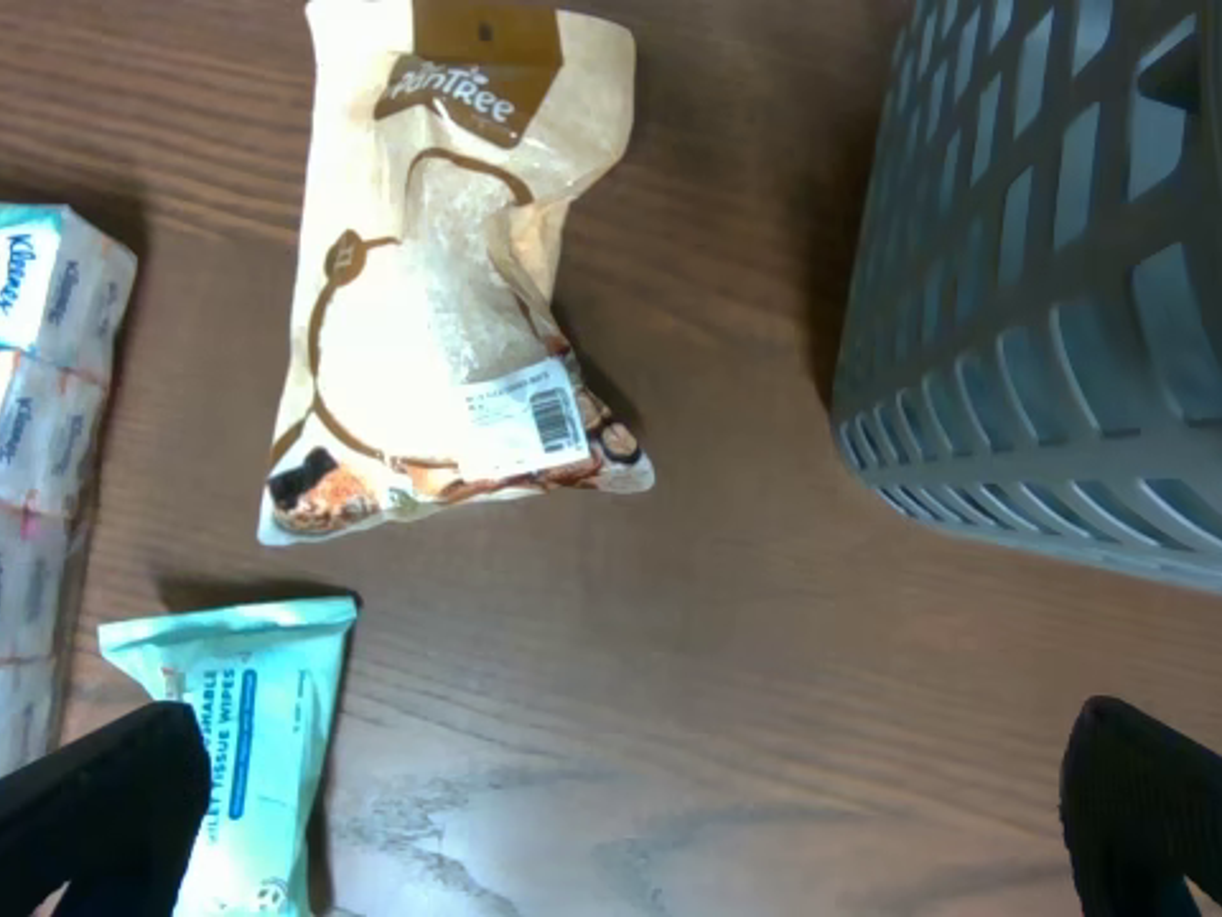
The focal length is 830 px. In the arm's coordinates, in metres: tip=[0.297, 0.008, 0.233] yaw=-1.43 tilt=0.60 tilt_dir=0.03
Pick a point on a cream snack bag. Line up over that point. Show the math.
Cream snack bag: at (441, 408)
Where the gripper would land: (545, 622)
Gap right in the image ≈ -0.041 m
Gap up in the image ≈ 0.082 m
Image right, in the arm's axes = (cos(yaw), sin(yaw)) = (cos(-1.43), sin(-1.43)) = (0.140, -0.990)
Image up, in the arm's axes = (-sin(yaw), cos(yaw)) = (0.990, 0.140)
Move = gap right * image right + gap up * image up = -0.041 * (0.140, -0.990) + 0.082 * (0.990, 0.140) = (0.075, 0.052) m
New position = tip + move = (0.297, 0.008) + (0.075, 0.052) = (0.372, 0.060) m
Distance to move = sqrt(0.075^2 + 0.052^2) = 0.091 m
Lined up already (within 0.02 m)? 0.091 >= 0.02, so no
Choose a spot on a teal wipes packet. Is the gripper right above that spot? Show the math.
Teal wipes packet: at (243, 661)
Where the gripper would land: (545, 622)
Gap right in the image ≈ -0.108 m
Gap up in the image ≈ -0.013 m
Image right, in the arm's axes = (cos(yaw), sin(yaw)) = (cos(-1.43), sin(-1.43)) = (0.140, -0.990)
Image up, in the arm's axes = (-sin(yaw), cos(yaw)) = (0.990, 0.140)
Move = gap right * image right + gap up * image up = -0.108 * (0.140, -0.990) + (-0.013) * (0.990, 0.140) = (-0.028, 0.105) m
New position = tip + move = (0.297, 0.008) + (-0.028, 0.105) = (0.269, 0.113) m
Distance to move = sqrt((-0.028)^2 + 0.105^2) = 0.109 m
Lined up (within 0.02 m)? 0.109 >= 0.02, so no
